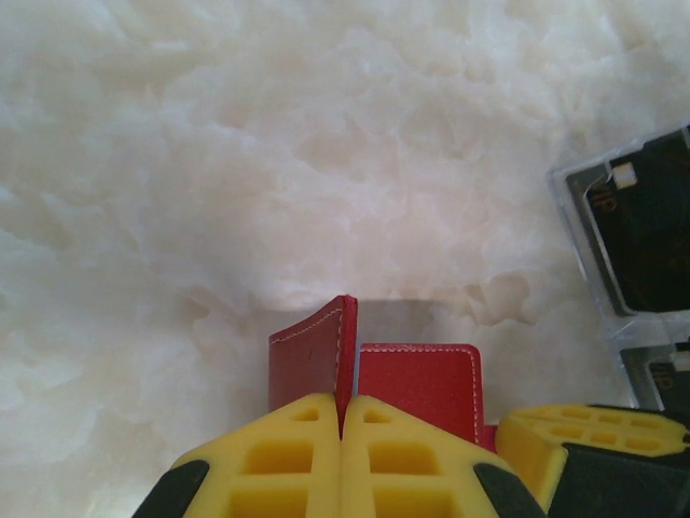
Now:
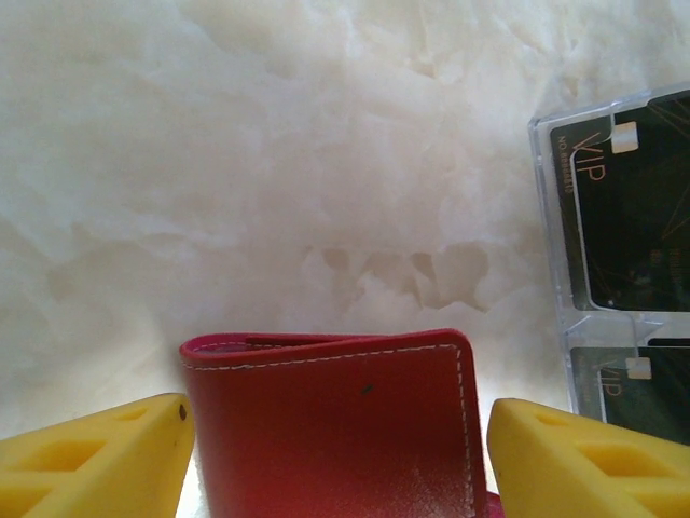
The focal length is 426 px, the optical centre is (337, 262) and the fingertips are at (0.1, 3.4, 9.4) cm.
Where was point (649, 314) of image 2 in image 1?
[684, 313]
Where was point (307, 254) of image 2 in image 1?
[389, 294]
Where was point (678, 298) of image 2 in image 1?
out of view
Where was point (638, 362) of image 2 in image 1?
[677, 355]
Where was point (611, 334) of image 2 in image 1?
[650, 334]
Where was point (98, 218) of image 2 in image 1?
[261, 286]
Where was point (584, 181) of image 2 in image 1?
[600, 213]
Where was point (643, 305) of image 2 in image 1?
[674, 307]
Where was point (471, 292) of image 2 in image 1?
[518, 311]
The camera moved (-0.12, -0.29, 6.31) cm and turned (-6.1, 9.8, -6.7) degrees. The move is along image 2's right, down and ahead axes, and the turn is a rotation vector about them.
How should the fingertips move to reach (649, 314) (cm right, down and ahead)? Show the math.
Match in image 1: (684, 313)
Lens distortion: small
Corrected for the turn = (684, 313) rotated by (6.1, -9.8, 6.7) degrees = (569, 296)
Parallax in x = 569 - 649 = -80 px
Pixels from centre = 569 - 337 = 232 px
Depth = (focal length * move right - pixels from centre * move ahead) / parallax = (426 * (-0.12) - 232 * 6.31) / (-80) = (-51.12 - 1463.92) / (-80) = -1515.04 / (-80) = 18.9 cm
Right of the camera: about 14.0 cm
Down from the camera: about 2.3 cm
Offset = (right, down, depth) - fingertips = (14.0, 2.3, 18.9) - (0.1, 3.4, 9.4) = (13.9, -1.1, 9.5) cm
Between the fingers? no
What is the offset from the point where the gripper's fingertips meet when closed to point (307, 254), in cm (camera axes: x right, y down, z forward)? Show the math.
Match in image 1: (389, 294)
Lens distortion: small
Corrected for the turn = (389, 294) rotated by (6.1, -9.8, 6.7) degrees = (315, 250)
Parallax in x = 315 - 307 = 8 px, too small to triangulate
Estimated depth: about 13.5 cm
Right of the camera = (x - centre x) * depth / focal length = (307 - 337) * 13.5 / 426 = -1.0 cm
Down from the camera = (y - centre y) * depth / focal length = (254 - 262) * 13.5 / 426 = -0.3 cm
Offset = (right, down, depth) - fingertips = (-1.0, -0.3, 13.5) - (0.1, 3.4, 9.4) = (-1.1, -3.7, 4.1) cm
Between the fingers? no
